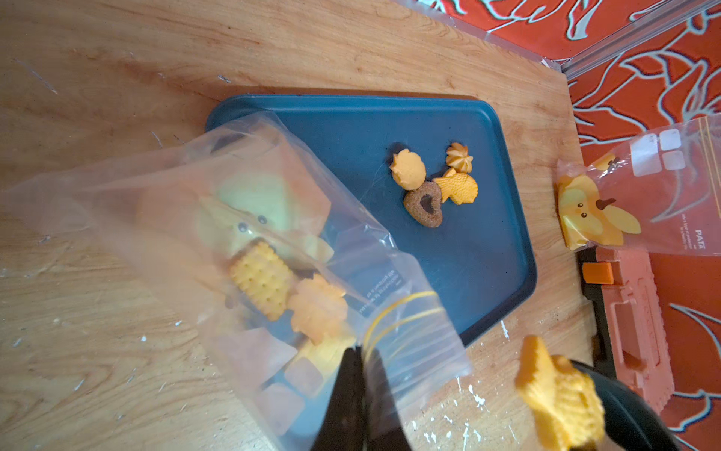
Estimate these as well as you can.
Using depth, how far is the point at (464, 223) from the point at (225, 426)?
30 cm
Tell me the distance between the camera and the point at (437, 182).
29 cm
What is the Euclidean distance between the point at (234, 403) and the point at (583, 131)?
83 cm
